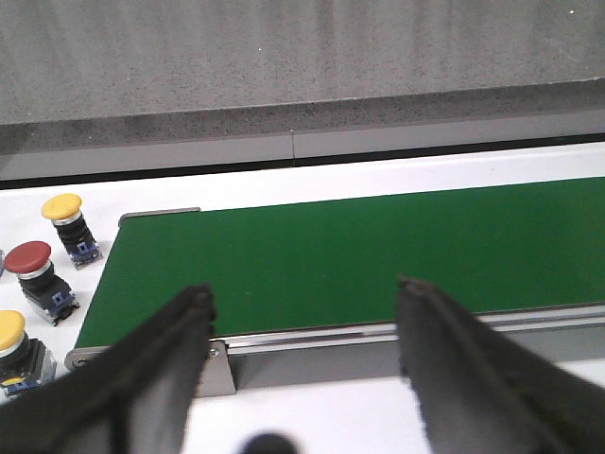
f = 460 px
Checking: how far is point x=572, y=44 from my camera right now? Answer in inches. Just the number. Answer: 25.8
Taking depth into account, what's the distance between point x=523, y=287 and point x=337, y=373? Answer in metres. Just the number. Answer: 0.161
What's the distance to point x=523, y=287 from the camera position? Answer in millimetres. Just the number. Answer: 357
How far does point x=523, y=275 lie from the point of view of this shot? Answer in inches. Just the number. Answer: 14.4
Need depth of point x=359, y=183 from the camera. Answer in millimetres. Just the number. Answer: 591
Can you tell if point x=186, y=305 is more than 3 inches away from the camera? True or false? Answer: True
